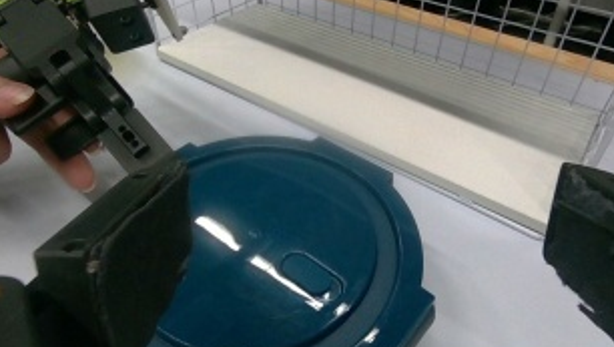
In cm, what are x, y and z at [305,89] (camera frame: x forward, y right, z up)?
(38.6, 0.0, 7.5)

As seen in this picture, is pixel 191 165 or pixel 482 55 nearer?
pixel 191 165

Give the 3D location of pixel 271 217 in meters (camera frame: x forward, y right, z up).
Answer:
(0.200, -0.016, -0.020)

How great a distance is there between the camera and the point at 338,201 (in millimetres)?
207

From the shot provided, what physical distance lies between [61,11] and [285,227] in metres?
0.163

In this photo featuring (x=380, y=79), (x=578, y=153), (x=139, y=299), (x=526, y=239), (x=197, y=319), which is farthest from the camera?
(x=380, y=79)

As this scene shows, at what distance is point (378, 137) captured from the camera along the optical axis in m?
0.335

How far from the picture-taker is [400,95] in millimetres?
379

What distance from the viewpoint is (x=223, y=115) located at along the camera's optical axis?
1.247ft

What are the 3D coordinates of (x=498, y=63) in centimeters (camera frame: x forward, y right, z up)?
(44.0, 19.9, 11.4)

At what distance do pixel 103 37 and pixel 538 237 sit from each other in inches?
11.60

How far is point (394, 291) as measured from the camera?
6.82 inches

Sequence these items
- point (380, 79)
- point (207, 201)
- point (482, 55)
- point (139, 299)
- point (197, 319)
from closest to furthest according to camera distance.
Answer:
point (139, 299) < point (197, 319) < point (207, 201) < point (380, 79) < point (482, 55)

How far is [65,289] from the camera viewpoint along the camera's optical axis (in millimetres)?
65

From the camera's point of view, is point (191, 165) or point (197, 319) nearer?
point (197, 319)

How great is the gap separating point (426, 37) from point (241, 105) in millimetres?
235

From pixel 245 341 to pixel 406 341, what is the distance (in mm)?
59

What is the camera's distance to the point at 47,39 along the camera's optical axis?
8.16 inches

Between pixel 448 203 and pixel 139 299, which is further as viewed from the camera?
pixel 448 203

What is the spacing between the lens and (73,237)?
0.068m

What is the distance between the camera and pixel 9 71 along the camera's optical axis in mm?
230

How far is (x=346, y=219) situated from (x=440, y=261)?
0.317 feet
